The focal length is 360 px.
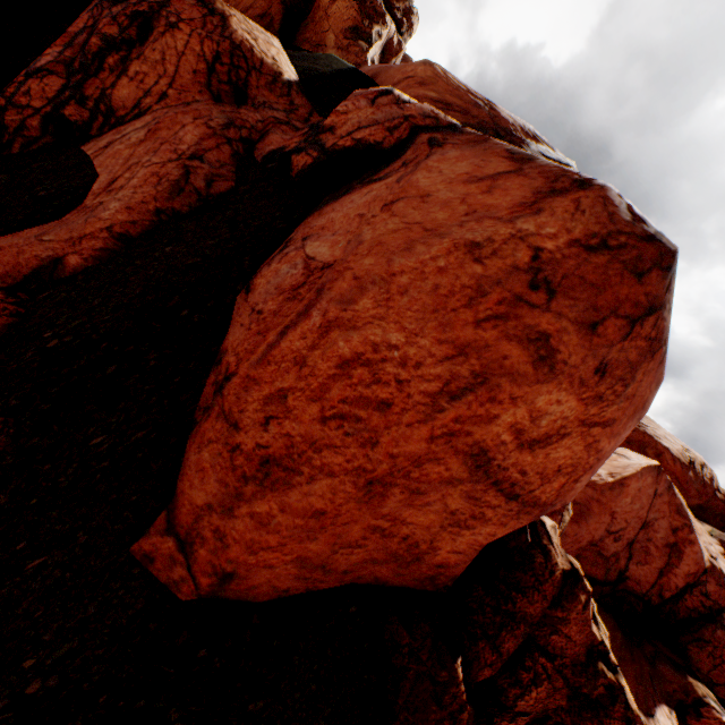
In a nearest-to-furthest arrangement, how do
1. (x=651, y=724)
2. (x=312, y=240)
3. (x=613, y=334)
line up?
(x=613, y=334) < (x=312, y=240) < (x=651, y=724)

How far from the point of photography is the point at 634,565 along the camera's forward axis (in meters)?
29.5

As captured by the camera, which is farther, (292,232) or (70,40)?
(70,40)

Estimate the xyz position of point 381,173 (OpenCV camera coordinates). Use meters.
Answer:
(0.24, -2.42, 4.64)

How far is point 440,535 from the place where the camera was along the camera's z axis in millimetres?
3312

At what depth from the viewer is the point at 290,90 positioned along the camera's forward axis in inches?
263

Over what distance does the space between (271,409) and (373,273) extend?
1.42 metres

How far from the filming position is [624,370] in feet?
9.47

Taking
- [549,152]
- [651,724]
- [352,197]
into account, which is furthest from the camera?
[651,724]

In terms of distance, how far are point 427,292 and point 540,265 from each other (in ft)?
2.77

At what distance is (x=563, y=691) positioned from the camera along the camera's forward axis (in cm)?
369

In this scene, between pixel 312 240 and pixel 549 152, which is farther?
pixel 549 152

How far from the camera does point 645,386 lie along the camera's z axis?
3359 mm

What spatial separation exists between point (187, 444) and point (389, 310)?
248 cm

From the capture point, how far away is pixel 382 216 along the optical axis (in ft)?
11.8

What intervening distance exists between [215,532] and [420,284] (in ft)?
8.82

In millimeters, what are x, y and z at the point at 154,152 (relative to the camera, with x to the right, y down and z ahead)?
(-3127, -3161, 5453)

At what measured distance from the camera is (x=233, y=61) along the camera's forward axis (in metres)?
6.42

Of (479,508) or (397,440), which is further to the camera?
(479,508)

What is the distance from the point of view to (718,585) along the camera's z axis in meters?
29.8

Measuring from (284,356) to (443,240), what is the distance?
5.40 feet

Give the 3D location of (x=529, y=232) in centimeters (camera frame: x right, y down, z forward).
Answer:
(127, -99, 276)

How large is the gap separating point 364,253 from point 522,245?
4.26 feet
